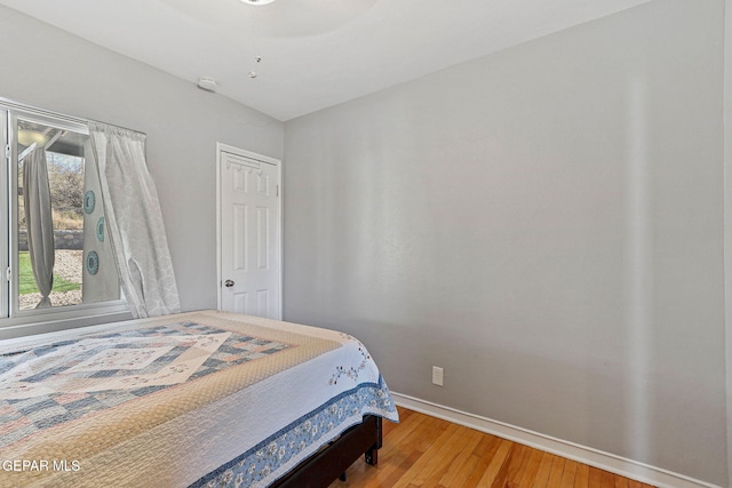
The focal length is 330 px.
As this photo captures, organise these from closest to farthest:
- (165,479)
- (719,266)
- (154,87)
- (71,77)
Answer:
(165,479) < (719,266) < (71,77) < (154,87)

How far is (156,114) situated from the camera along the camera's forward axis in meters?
2.41

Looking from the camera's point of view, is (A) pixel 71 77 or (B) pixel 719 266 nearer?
(B) pixel 719 266

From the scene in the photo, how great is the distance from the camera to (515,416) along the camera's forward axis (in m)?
2.12

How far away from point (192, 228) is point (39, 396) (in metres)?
1.70

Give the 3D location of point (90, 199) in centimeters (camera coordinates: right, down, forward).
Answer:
(-181, -29, 215)

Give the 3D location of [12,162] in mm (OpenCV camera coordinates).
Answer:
(-1997, -458, 1845)

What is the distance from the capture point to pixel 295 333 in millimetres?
1837

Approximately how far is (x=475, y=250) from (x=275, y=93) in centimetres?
210

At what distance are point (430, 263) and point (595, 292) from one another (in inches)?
40.2

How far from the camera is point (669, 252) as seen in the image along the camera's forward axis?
1683 millimetres

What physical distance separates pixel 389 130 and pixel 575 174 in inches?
54.3

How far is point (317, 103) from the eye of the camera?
2973 mm

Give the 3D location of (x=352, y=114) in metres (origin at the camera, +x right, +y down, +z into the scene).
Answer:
(-0.12, -1.14, 2.88)

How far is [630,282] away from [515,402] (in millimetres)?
1006

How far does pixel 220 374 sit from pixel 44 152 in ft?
6.16

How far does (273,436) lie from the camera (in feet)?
4.14

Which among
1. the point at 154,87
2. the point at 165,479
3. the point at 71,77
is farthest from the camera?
the point at 154,87

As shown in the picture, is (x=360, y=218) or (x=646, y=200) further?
(x=360, y=218)

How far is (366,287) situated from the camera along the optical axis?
2.81m

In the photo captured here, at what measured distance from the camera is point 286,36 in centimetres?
201

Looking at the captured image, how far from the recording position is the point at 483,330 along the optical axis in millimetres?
2240
